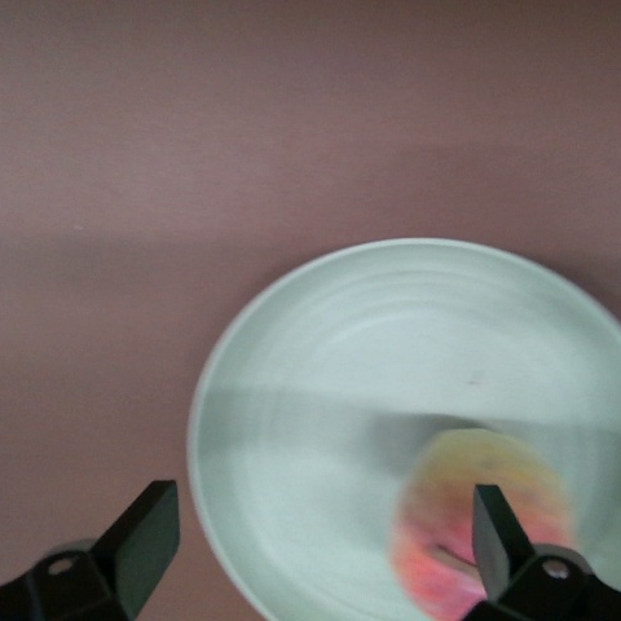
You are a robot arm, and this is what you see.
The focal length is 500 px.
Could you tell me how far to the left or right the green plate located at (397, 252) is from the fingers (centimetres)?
right by 2.7
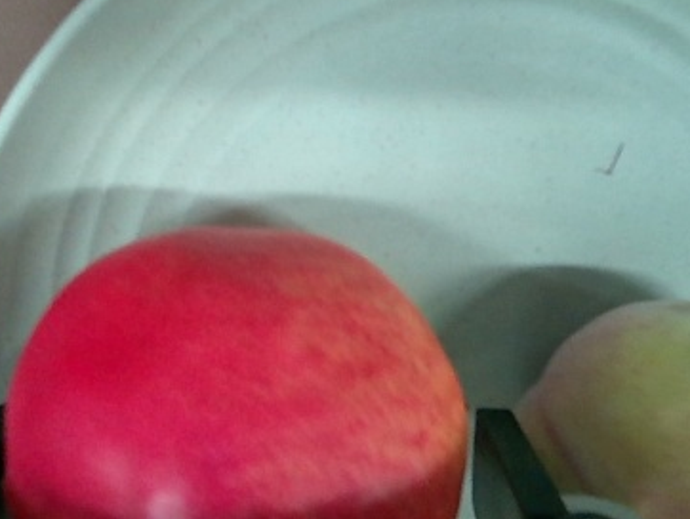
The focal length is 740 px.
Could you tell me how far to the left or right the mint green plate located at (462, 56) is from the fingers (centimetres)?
right by 4.2
